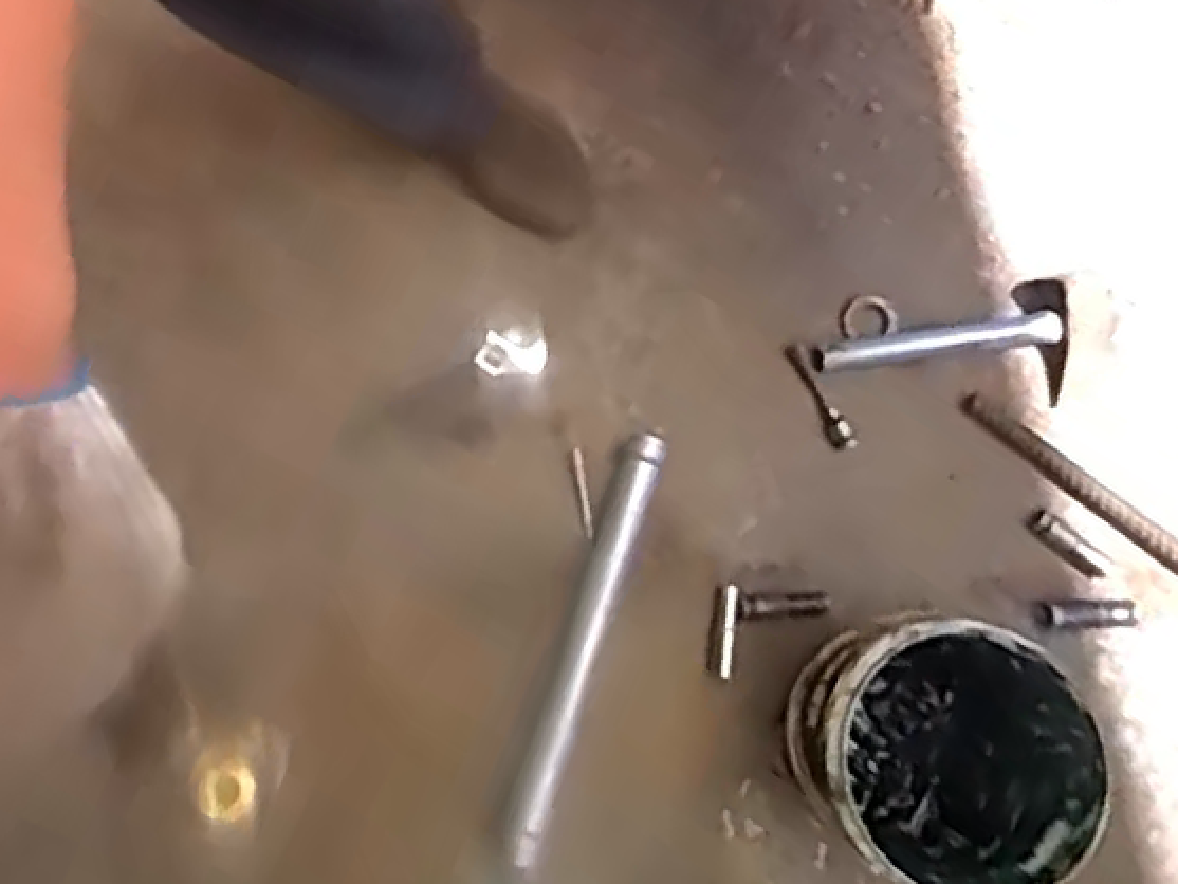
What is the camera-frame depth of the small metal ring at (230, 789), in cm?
61.5
